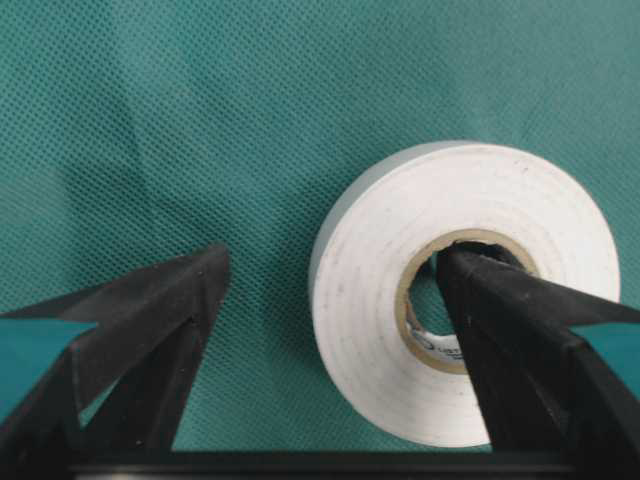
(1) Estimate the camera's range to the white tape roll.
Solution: 137 millimeters.
